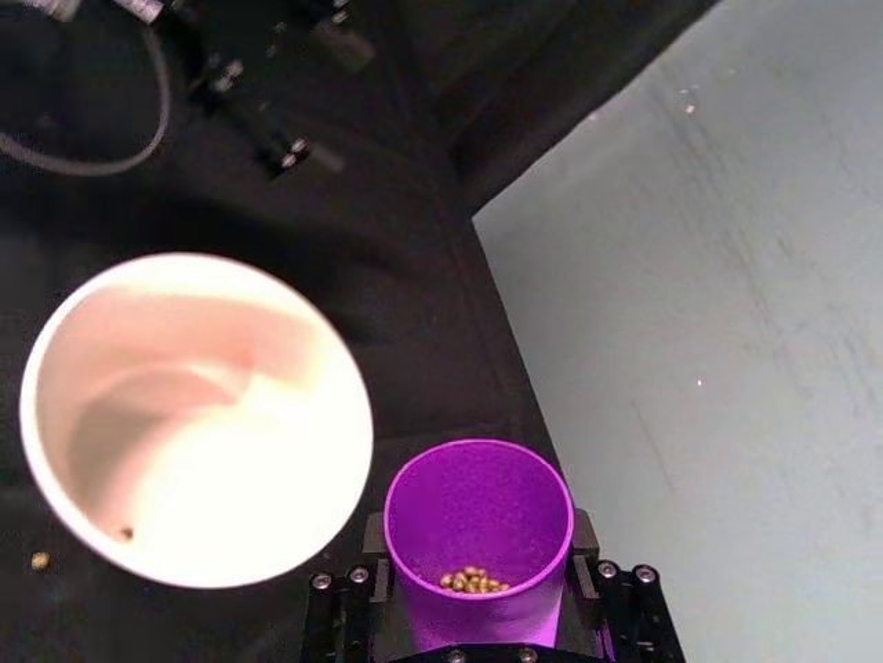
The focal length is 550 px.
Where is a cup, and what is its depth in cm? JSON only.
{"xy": [195, 410], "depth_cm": 26.7}
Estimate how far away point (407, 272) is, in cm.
44.4
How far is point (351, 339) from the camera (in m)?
0.372
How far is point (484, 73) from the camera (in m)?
0.769
